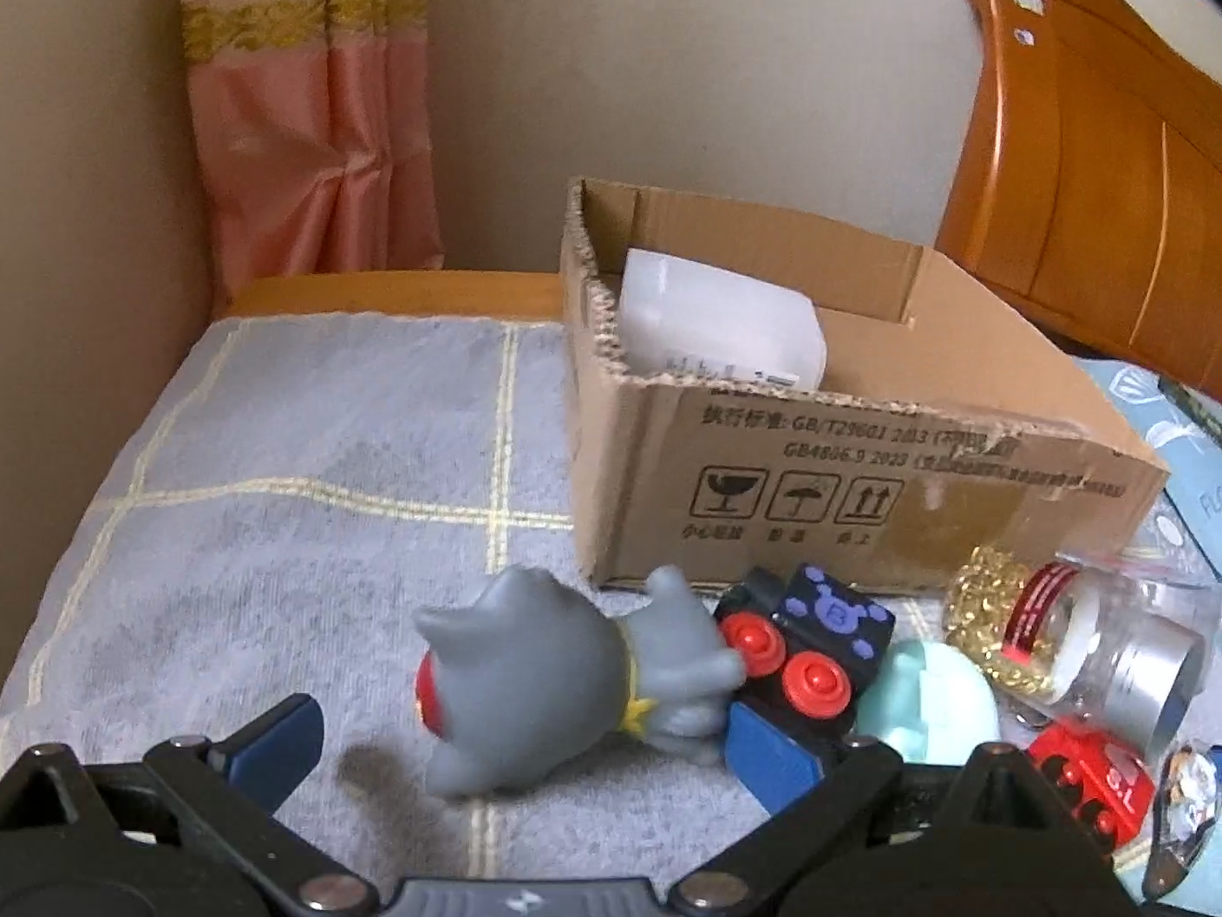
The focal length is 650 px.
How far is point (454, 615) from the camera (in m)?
0.130
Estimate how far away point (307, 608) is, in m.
0.188
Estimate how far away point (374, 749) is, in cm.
16.1
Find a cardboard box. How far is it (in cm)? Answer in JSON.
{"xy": [952, 429], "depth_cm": 15.8}
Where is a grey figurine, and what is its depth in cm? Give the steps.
Pixel: (523, 677)
Opposite edges: (416, 691), (732, 649)
Size in the image = √((732 - 416)² + (691 - 649)²) = 319 px
Real size ≈ 7.1 cm
Distance = focal length · real size / size in the image = 650 · 7.1 / 319 = 14.5 cm
